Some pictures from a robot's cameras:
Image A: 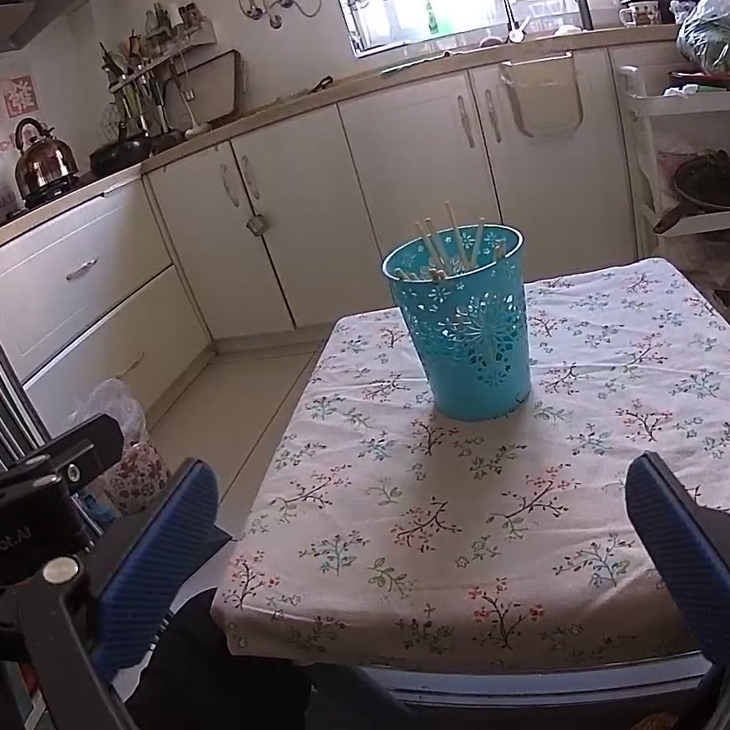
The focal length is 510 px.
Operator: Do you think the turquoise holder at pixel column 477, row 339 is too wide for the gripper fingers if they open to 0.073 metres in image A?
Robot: Yes.
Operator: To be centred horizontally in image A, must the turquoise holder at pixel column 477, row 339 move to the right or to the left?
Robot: left
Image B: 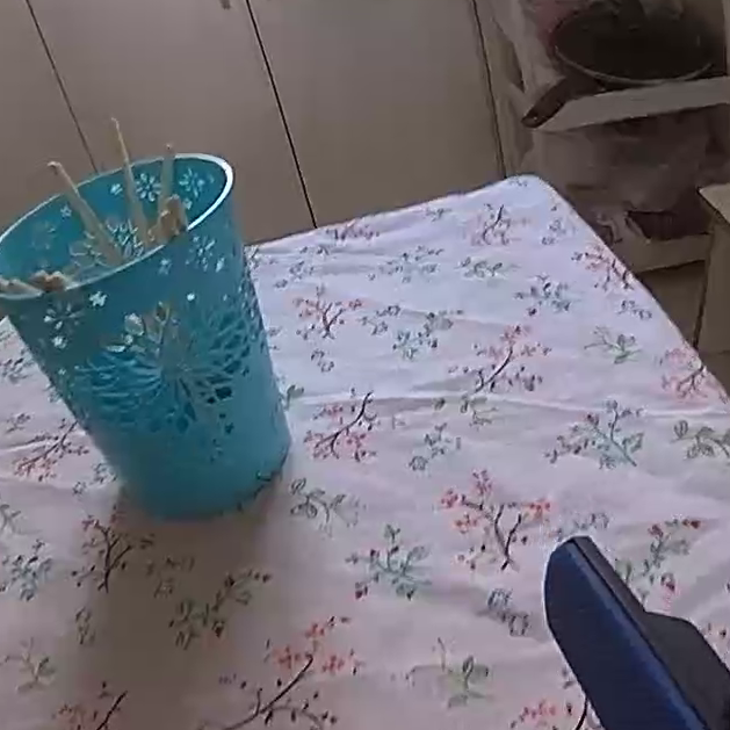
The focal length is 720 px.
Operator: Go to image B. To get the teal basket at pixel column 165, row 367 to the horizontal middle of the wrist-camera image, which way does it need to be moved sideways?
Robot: right
